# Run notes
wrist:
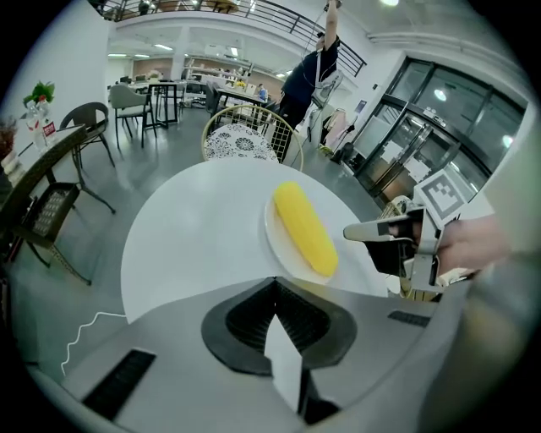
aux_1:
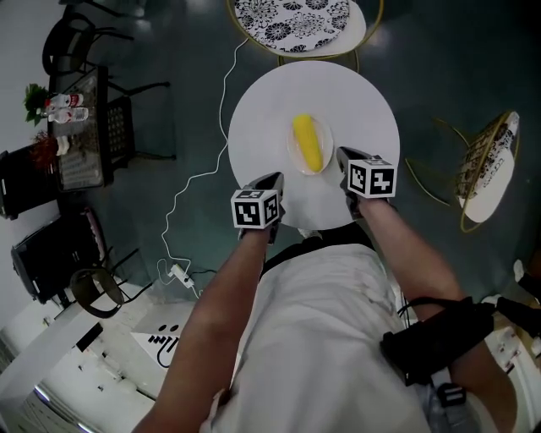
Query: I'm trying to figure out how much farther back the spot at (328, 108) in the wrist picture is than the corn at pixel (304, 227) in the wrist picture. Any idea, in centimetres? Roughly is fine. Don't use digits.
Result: Three hundred thirty-three centimetres
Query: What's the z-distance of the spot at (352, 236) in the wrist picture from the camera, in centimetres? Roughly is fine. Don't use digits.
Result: Nineteen centimetres
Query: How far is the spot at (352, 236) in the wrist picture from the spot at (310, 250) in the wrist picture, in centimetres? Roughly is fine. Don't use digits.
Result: Nine centimetres
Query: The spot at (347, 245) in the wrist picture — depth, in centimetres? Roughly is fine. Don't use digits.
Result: Twenty-six centimetres
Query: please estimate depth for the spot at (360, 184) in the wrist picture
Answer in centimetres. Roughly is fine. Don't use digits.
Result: Three hundred forty-eight centimetres
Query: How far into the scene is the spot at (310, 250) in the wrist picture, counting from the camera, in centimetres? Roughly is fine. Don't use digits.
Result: Seventeen centimetres
